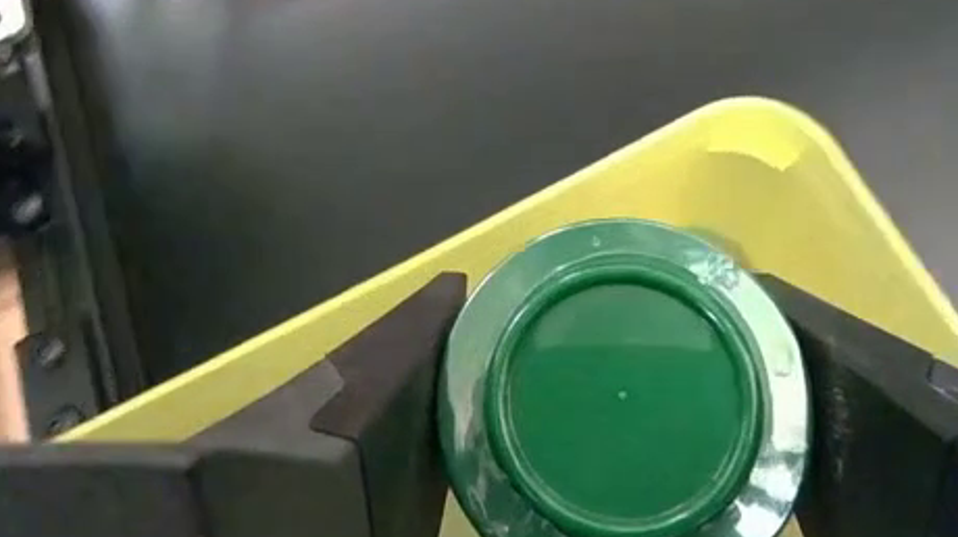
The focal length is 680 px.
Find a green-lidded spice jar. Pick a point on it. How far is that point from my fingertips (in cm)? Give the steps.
Where the fingertips would meet: at (610, 301), depth ≈ 11.0 cm
Green-lidded spice jar: at (627, 396), depth ≈ 7.9 cm
Ahead = object depth - fingertip depth = 7.9 - 11.0 = -3.1 cm
Right of the fingertips ≈ -0.1 cm
Down from the fingertips ≈ 0.6 cm
Total distance = √(ahead² + right² + down²) = √((-3.1)² + (-0.1)² + 0.6²) = 3.2 cm
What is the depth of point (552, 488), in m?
0.08
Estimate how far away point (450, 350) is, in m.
0.08
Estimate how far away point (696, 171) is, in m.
0.16
